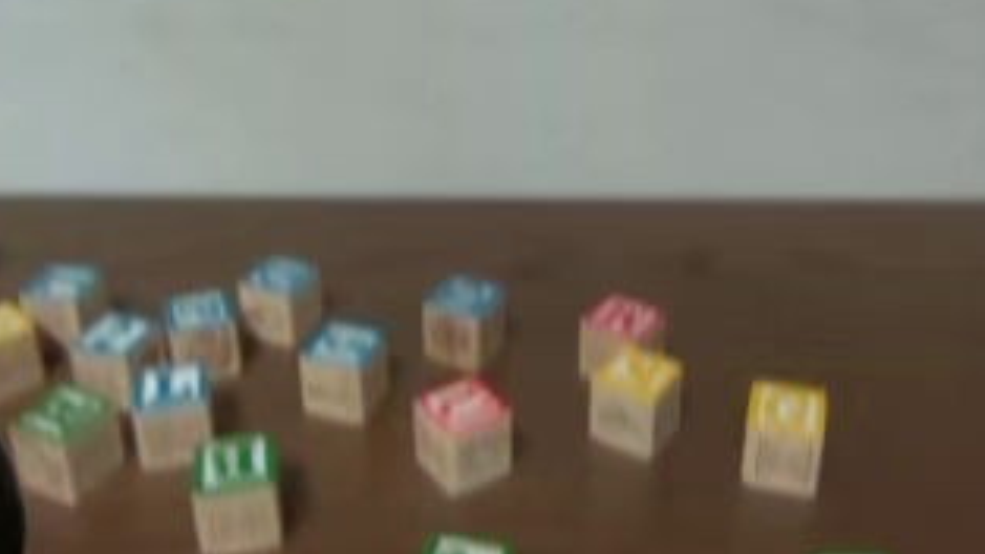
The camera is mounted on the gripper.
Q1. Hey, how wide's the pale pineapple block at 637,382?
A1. ~3.6 centimetres

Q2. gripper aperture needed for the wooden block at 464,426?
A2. ~3.8 centimetres

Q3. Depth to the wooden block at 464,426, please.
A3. ~40.5 centimetres

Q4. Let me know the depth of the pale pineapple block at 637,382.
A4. ~43.1 centimetres

